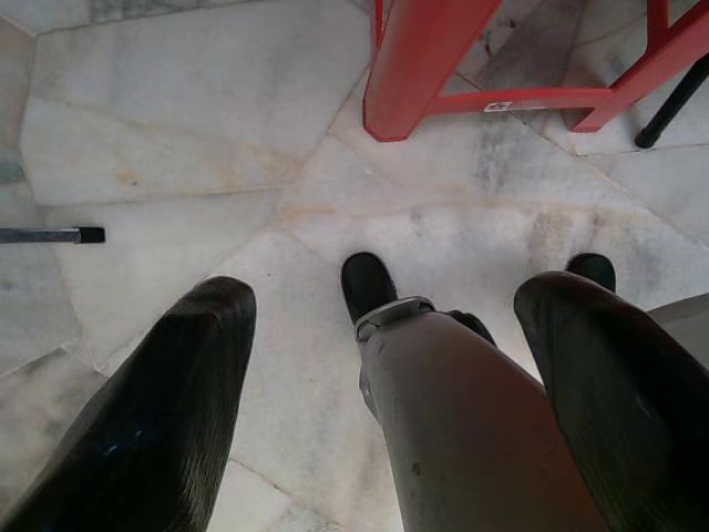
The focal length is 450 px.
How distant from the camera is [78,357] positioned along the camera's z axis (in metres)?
0.643

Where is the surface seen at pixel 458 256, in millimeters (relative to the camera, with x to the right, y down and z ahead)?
(141, -12, 651)

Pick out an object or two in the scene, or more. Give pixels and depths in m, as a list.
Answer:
- marble floor (166,144): 0.632 m

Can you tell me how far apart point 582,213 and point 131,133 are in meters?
0.648

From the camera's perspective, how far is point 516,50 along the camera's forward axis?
633mm

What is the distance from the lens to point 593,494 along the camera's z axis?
7.9cm

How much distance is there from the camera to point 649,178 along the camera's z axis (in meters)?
0.647

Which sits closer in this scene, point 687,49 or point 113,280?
point 687,49

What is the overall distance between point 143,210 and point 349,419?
1.370 feet

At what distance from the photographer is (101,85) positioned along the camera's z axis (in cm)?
62.6

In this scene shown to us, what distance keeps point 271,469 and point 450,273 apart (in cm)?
38.4

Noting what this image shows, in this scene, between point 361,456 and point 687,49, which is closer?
point 687,49

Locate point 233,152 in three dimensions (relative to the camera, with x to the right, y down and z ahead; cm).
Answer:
(-17.7, -15.8, 63.4)

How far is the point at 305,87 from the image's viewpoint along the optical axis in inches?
24.78

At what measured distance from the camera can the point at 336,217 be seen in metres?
0.642

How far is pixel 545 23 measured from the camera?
0.626 metres

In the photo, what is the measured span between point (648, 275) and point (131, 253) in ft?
2.447
